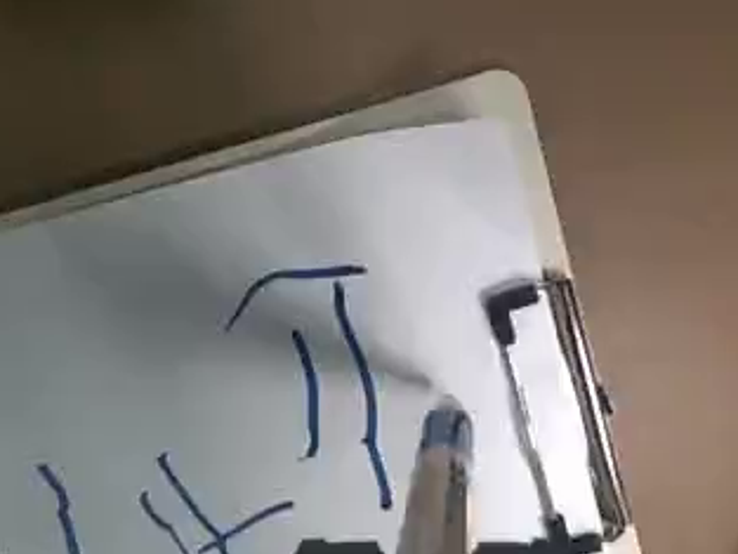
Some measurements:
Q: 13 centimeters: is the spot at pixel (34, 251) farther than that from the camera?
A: yes
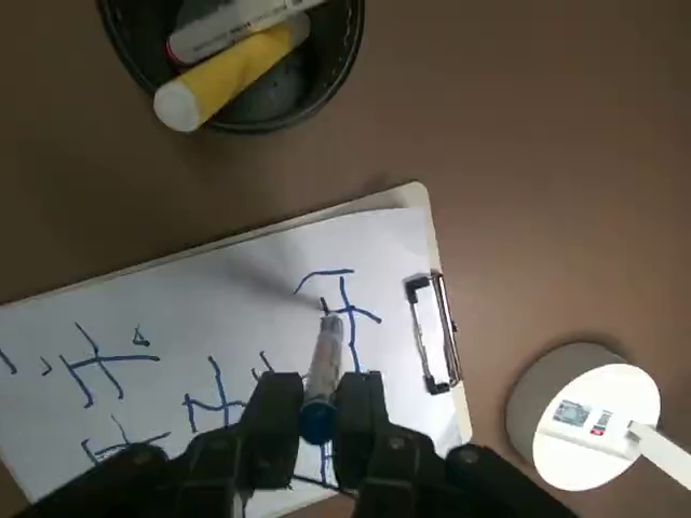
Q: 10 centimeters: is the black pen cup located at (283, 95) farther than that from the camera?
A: yes
